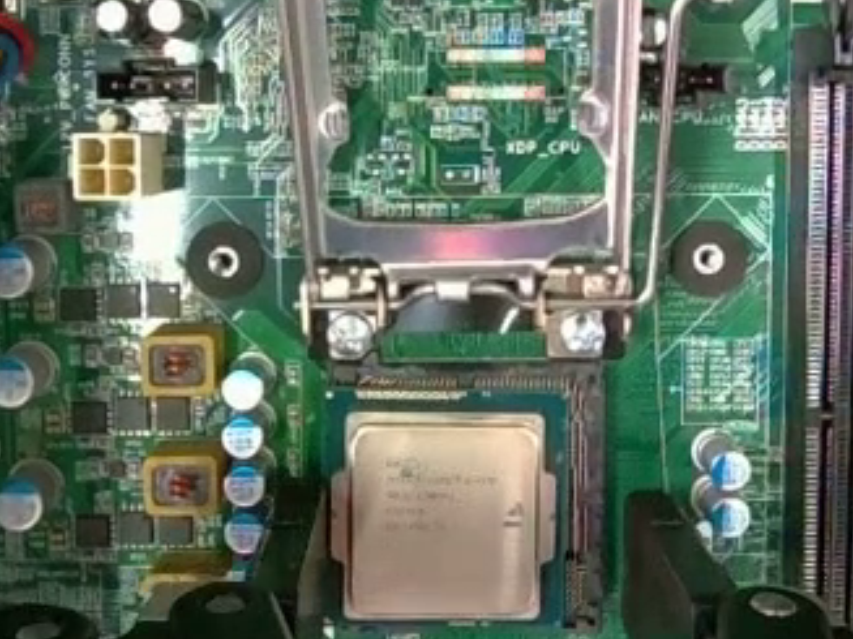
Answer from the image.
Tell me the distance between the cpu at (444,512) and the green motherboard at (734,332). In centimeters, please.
Approx. 5.3 cm
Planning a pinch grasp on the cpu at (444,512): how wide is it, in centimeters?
Approx. 3.2 cm
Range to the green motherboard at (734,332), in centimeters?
Approx. 16.1 cm
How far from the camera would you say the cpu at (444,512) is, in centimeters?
Approx. 15.6 cm
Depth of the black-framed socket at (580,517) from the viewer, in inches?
Approx. 6.3 in
